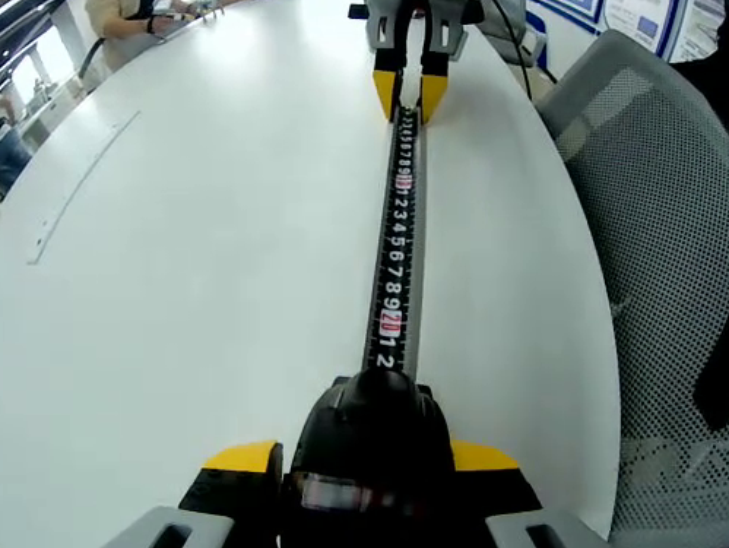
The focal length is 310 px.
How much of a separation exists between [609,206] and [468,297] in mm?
199

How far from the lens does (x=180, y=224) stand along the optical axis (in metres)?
0.221

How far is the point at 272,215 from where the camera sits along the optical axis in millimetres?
217

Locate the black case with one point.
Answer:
(361, 509)

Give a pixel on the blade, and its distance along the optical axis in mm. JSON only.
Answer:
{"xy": [401, 238], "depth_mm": 193}

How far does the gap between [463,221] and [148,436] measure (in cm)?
25.6

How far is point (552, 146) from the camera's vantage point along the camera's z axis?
25.5 cm

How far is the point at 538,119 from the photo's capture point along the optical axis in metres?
0.281

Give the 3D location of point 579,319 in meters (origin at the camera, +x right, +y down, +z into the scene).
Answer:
(0.144, 0.027, 0.170)

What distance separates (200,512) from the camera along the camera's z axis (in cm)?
5.5

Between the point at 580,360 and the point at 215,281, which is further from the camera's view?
the point at 215,281

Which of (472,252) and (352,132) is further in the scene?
(352,132)

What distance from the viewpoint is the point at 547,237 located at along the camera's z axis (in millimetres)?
201

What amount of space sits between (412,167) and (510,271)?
10.5 centimetres

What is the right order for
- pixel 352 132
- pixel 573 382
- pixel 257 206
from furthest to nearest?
1. pixel 352 132
2. pixel 257 206
3. pixel 573 382

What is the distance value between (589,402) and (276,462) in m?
0.181

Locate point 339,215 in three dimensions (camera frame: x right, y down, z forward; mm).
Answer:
(-17, -41, 213)

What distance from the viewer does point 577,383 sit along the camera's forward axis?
15.0 cm

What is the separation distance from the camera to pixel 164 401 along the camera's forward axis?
5.96 inches
